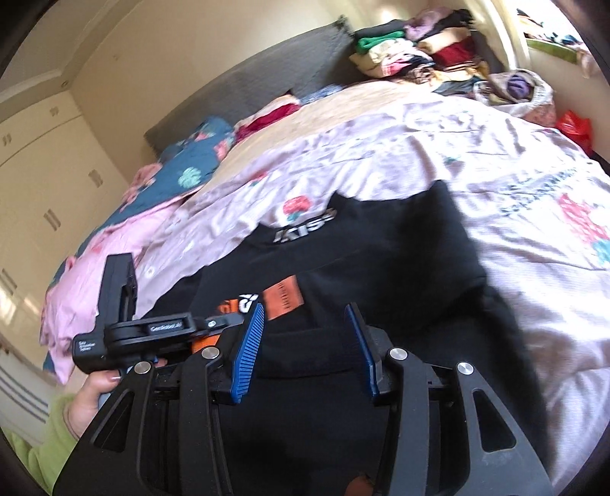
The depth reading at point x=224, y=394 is 6 centimeters.
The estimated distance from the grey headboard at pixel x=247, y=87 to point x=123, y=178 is 189 centimeters.
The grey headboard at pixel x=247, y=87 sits 157 centimeters from the camera.
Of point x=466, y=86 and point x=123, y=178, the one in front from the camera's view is point x=466, y=86.
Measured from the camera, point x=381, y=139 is 46 centimeters away.
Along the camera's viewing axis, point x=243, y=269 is 33 centimeters out.
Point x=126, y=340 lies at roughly 13 centimeters from the camera.
